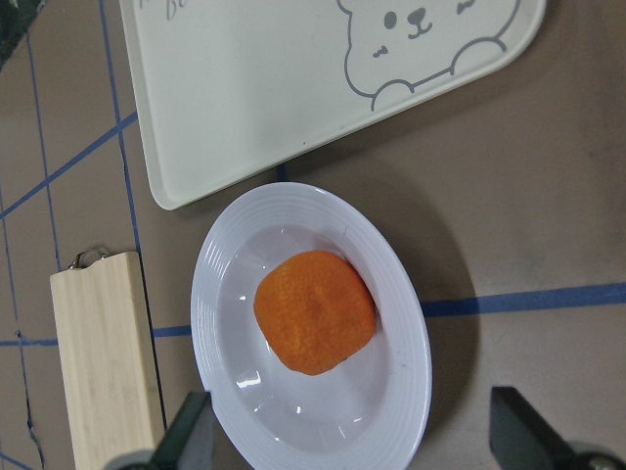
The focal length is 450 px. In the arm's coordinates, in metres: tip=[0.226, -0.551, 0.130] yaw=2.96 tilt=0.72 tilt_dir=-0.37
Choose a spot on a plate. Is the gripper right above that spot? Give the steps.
Plate: pixel (357, 415)
Going straight down, the gripper lands at: (484, 336)
Gap right in the image ≈ -0.083 m
Gap up in the image ≈ -0.061 m
Image right, in the arm's axes = (cos(yaw), sin(yaw)) = (cos(2.96), sin(2.96)) = (-0.984, 0.181)
Image up, in the arm's axes = (-sin(yaw), cos(yaw)) = (-0.181, -0.984)
Move = gap right × image right + gap up × image up = -0.083 × (-0.984, 0.181) + (-0.061) × (-0.181, -0.984) = (0.093, 0.045) m
Goal = tip + move = (0.226, -0.551) + (0.093, 0.045) = (0.319, -0.506) m
Length of the move = √(0.093² + 0.045²) = 0.103 m
Lined up (within 0.02 m)? 0.103 ≥ 0.02, so no
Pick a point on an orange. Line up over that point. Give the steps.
Orange: pixel (314, 304)
Going straight down, the gripper lands at: (484, 336)
Gap right in the image ≈ -0.074 m
Gap up in the image ≈ 0.020 m
Image right, in the arm's axes = (cos(yaw), sin(yaw)) = (cos(2.96), sin(2.96)) = (-0.984, 0.181)
Image up, in the arm's axes = (-sin(yaw), cos(yaw)) = (-0.181, -0.984)
Move = gap right × image right + gap up × image up = -0.074 × (-0.984, 0.181) + 0.020 × (-0.181, -0.984) = (0.069, -0.033) m
Goal = tip + move = (0.226, -0.551) + (0.069, -0.033) = (0.295, -0.584) m
Length of the move = √(0.069² + (-0.033)²) = 0.076 m
Lined up before the move (within 0.02 m)? 0.076 ≥ 0.02, so no
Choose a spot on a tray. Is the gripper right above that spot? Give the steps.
Tray: pixel (246, 83)
Going straight down, the gripper lands at: (484, 336)
Gap right in the image ≈ -0.188 m
Gap up in the image ≈ 0.187 m
Image right, in the arm's axes = (cos(yaw), sin(yaw)) = (cos(2.96), sin(2.96)) = (-0.984, 0.181)
Image up, in the arm's axes = (-sin(yaw), cos(yaw)) = (-0.181, -0.984)
Move = gap right × image right + gap up × image up = -0.188 × (-0.984, 0.181) + 0.187 × (-0.181, -0.984) = (0.151, -0.218) m
Goal = tip + move = (0.226, -0.551) + (0.151, -0.218) = (0.377, -0.769) m
Length of the move = √(0.151² + (-0.218)²) = 0.265 m
Lined up (within 0.02 m)? 0.265 ≥ 0.02, so no
